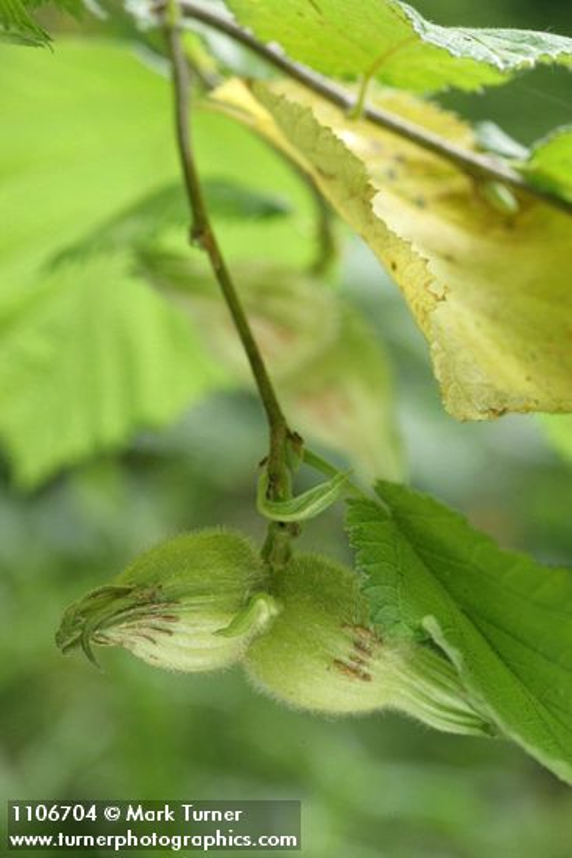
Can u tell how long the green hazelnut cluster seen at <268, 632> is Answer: I'd say 6.0 cm.
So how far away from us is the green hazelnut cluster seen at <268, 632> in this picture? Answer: Somewhere near 30.0 cm.
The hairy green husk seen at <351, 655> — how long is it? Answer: I make the hairy green husk seen at <351, 655> about 3.5 cm.
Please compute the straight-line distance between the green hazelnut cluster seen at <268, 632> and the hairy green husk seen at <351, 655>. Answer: 1.3 cm or so.
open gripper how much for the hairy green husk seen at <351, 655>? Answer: Close to 1.7 cm.
